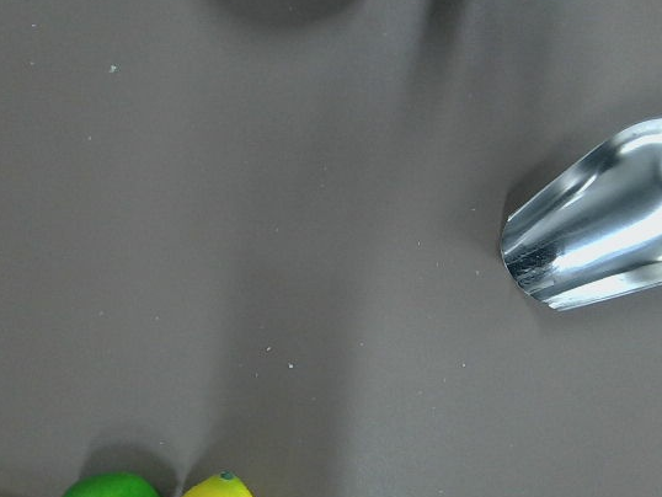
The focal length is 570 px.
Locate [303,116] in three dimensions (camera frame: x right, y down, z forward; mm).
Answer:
(-19, -91, 391)

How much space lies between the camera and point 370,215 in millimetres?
385

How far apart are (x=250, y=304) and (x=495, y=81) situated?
0.735 feet

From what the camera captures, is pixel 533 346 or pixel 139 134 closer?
pixel 533 346

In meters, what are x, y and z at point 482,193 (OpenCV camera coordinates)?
(0.101, -0.037, 0.376)

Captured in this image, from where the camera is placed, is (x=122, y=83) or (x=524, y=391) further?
(x=122, y=83)

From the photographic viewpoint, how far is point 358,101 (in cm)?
38.6

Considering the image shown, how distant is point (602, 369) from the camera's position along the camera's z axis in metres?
0.366

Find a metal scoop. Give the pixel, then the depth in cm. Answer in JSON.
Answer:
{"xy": [624, 217], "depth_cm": 34.2}

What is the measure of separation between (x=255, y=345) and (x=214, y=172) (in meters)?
0.123

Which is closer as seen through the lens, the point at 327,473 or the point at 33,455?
the point at 327,473

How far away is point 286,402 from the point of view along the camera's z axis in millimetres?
392

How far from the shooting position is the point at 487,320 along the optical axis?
0.376 metres

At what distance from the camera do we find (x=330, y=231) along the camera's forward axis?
15.29 inches

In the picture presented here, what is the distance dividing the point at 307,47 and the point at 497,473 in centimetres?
31.4

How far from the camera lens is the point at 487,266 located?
0.376 meters

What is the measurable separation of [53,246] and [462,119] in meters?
0.300

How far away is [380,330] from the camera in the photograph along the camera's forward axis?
0.384 meters
